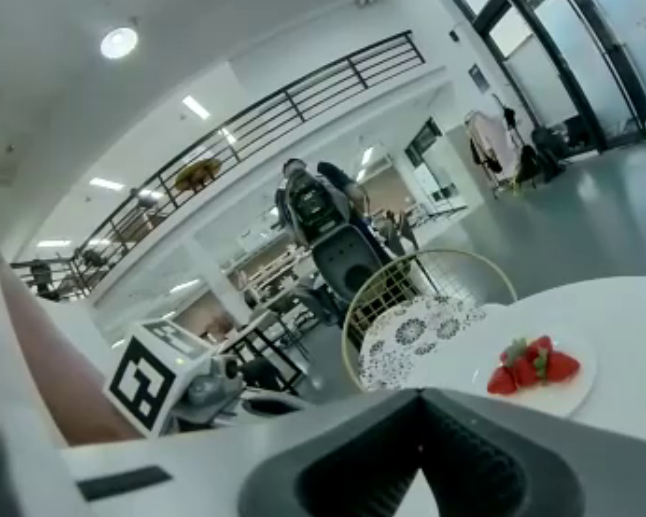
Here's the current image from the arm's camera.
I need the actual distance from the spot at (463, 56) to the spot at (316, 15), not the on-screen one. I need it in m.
2.93 m

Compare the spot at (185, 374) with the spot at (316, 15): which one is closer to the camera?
the spot at (185, 374)

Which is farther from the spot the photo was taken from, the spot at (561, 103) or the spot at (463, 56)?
the spot at (463, 56)

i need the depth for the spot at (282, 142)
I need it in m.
4.56 m

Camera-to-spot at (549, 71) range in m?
2.57 m

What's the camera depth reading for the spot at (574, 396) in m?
0.18 m

